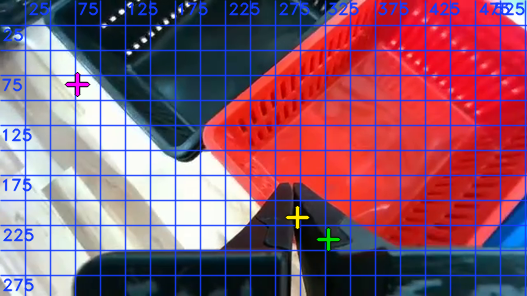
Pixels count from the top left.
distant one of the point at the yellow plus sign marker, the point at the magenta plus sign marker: point at the magenta plus sign marker
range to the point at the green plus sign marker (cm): 6.3
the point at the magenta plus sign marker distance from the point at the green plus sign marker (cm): 42.0
